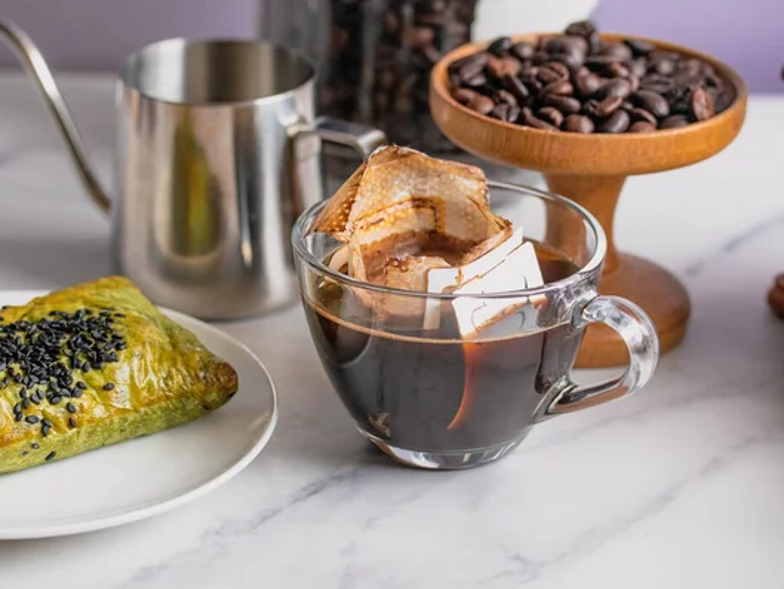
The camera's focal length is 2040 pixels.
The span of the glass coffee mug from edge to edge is nine centimetres.
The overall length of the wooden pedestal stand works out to eleven centimetres.
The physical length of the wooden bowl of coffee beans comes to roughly eleven centimetres.
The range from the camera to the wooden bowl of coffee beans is sixty-four centimetres.
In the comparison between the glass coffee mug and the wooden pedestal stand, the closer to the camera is the glass coffee mug.
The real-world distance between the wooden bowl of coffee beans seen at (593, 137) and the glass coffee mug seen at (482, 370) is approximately ten centimetres.
